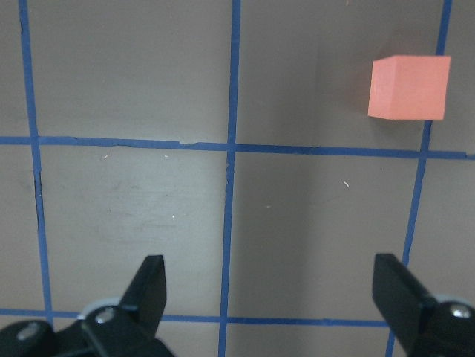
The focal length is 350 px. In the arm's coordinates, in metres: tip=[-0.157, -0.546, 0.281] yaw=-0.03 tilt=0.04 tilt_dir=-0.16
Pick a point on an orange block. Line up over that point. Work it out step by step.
Orange block: at (408, 83)
Spot straight below the gripper: (250, 161)
Gap right in the image ~ 0.161 m
Gap up in the image ~ 0.088 m
Image right, in the arm's axes = (cos(yaw), sin(yaw)) = (cos(-0.03), sin(-0.03)) = (1.000, -0.030)
Image up, in the arm's axes = (-sin(yaw), cos(yaw)) = (0.030, 1.000)
Move = gap right * image right + gap up * image up = 0.161 * (1.000, -0.030) + 0.088 * (0.030, 1.000) = (0.164, 0.083) m
Target = tip + move = (-0.157, -0.546) + (0.164, 0.083) = (0.007, -0.463) m
Length of the move = sqrt(0.164**2 + 0.083**2) = 0.184 m
Lined up before the move (within 0.02 m)? 0.184 >= 0.02, so no
